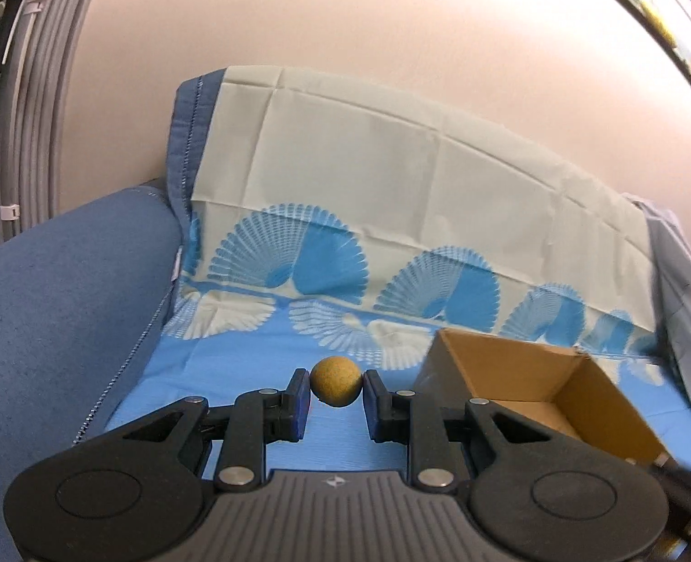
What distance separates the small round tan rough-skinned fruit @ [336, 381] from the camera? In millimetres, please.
138 millimeters
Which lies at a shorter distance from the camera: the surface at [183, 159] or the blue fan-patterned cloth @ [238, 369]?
the blue fan-patterned cloth @ [238, 369]
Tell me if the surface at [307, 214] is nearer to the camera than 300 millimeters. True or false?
false
